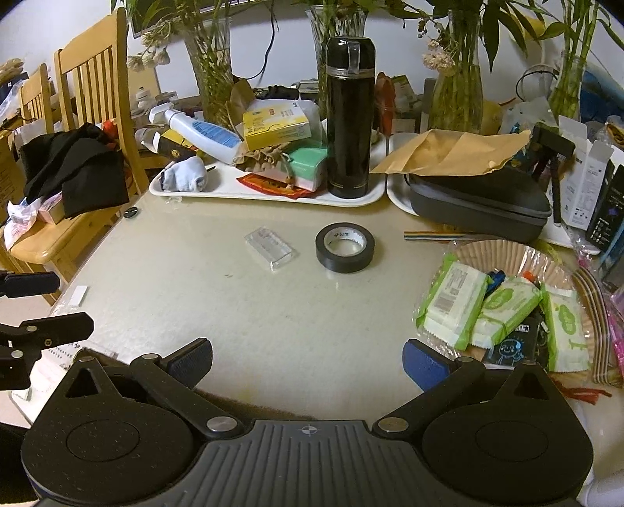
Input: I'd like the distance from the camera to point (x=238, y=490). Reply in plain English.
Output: Measured from the camera, point (x=238, y=490) is 3.5 cm away.
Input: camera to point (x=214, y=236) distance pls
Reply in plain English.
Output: The depth of point (x=214, y=236) is 39.7 cm.
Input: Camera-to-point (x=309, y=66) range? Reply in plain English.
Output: Point (x=309, y=66) appears at a camera distance of 84.3 cm.
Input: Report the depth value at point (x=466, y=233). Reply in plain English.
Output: Relative to the camera, point (x=466, y=233) sits at a depth of 35.4 cm.
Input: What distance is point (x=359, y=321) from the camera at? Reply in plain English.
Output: In this image, the depth of point (x=359, y=321) is roughly 29.7 cm.
